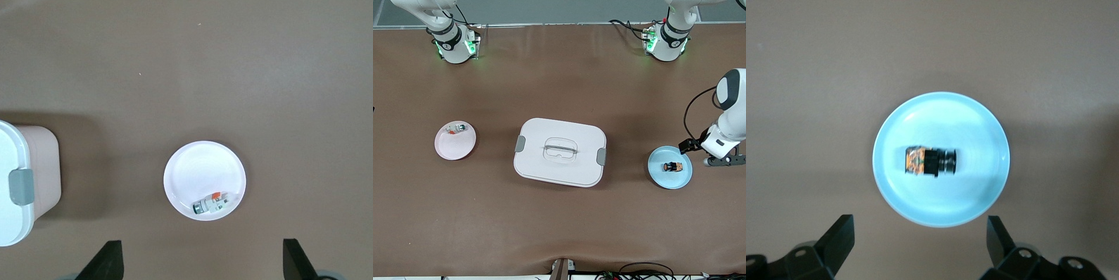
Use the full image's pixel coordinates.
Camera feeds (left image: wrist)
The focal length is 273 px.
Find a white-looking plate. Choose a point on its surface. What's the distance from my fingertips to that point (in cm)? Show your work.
Where the fingertips would meet: pixel (203, 244), depth: about 16.4 cm
White-looking plate: pixel (199, 169), depth: about 61.5 cm
Ahead = object depth - fingertip depth = 61.5 - 16.4 = 45.1 cm
Right of the fingertips: about -3.8 cm
Down from the fingertips: about -0.6 cm
Straight-line distance = sqrt(ahead^2 + right^2 + down^2) = sqrt(45.1^2 + (-3.8)^2 + (-0.6)^2) = 45.3 cm
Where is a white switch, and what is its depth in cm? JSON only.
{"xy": [210, 202], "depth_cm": 59.9}
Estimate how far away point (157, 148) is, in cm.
62.1
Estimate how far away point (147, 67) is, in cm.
59.5
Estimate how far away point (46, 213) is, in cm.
65.5
